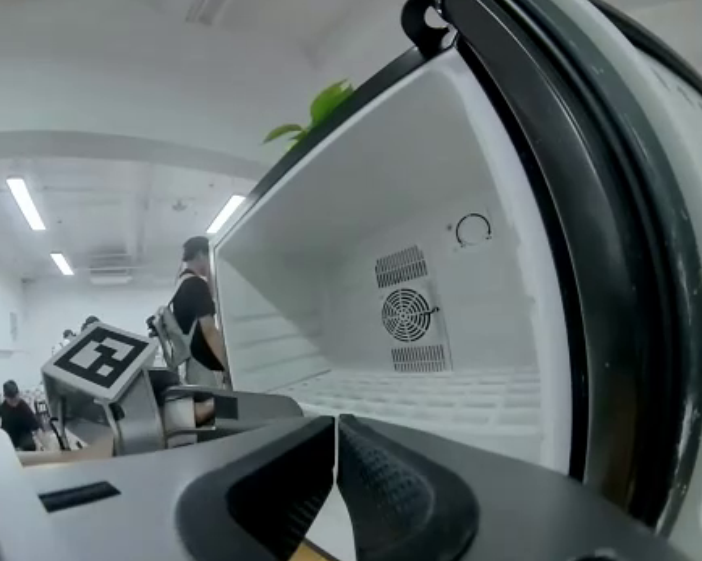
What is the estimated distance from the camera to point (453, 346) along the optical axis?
0.314 m

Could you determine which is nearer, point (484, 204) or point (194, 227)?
point (484, 204)

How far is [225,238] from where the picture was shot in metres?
0.313

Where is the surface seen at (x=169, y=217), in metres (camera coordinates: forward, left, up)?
(3.116, 2.733, 0.991)

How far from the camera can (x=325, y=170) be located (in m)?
0.209

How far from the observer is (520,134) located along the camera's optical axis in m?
0.091

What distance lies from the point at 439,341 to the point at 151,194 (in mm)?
3813

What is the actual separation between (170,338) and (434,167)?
150.9 cm

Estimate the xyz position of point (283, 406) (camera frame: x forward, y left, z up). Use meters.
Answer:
(0.177, 0.053, -0.101)

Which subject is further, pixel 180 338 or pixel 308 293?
pixel 180 338

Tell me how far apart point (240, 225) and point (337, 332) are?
0.260 meters

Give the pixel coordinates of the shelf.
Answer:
[452, 388]

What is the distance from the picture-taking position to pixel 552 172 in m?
0.068

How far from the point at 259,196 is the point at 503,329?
32.4 cm

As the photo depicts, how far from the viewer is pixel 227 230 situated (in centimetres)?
30.7

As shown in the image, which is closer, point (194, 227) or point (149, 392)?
point (149, 392)

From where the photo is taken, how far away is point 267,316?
1.235 feet

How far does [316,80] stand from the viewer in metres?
2.054
